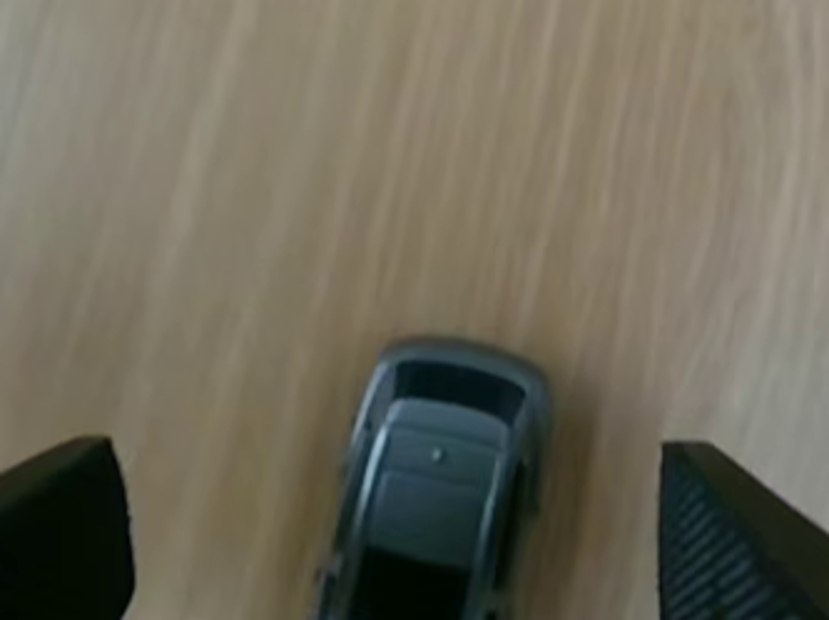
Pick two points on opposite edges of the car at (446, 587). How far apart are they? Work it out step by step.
Real size ≈ 2.4 cm
Edge pixels: (327, 560), (511, 602)
Size in pixels = √((511 − 327)² + (602 − 560)²) = 189 px
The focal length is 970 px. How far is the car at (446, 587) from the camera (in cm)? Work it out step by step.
Distance from the camera = focal length × real size ÷ size in pixels = 970 × 2.4 ÷ 189 = 12.3 cm
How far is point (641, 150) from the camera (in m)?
0.149
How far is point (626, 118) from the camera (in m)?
0.149
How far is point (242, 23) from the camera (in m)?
0.148
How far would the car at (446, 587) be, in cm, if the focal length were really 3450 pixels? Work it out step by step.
Distance from the camera = focal length × real size ÷ size in pixels = 3450 × 2.4 ÷ 189 = 43.8 cm
